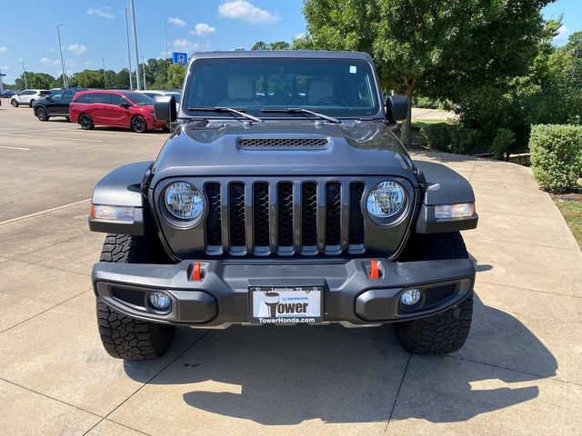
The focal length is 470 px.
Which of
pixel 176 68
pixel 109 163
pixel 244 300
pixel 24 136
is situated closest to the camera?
pixel 244 300

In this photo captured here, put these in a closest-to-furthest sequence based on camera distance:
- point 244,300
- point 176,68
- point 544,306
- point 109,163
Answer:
point 244,300
point 544,306
point 109,163
point 176,68

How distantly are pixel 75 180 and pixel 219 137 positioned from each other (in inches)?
284

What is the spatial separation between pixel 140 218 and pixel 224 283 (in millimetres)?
609

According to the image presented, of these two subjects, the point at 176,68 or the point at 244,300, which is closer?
the point at 244,300

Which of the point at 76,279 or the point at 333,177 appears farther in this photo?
the point at 76,279

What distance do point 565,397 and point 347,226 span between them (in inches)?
65.1

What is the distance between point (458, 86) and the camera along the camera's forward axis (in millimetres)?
12789

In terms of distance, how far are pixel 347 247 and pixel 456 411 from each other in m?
1.11

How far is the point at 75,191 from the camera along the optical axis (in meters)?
8.05

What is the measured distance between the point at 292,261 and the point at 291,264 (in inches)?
1.6

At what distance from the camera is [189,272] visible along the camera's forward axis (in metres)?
2.31

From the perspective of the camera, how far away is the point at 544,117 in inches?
461

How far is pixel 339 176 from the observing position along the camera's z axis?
2424 millimetres

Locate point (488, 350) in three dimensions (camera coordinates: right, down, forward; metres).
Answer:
(1.36, 0.91, 3.22)

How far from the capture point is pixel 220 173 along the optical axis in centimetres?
240

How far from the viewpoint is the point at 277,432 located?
8.02ft

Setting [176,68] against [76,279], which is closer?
[76,279]

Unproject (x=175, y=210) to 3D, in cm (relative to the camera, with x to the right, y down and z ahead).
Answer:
(-61, -4, 249)

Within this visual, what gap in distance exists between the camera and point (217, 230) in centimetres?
249

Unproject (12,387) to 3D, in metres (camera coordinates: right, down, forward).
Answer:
(-1.66, 1.01, 2.79)

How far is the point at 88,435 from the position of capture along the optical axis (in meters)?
2.41

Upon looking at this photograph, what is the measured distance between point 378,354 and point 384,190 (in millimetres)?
1285
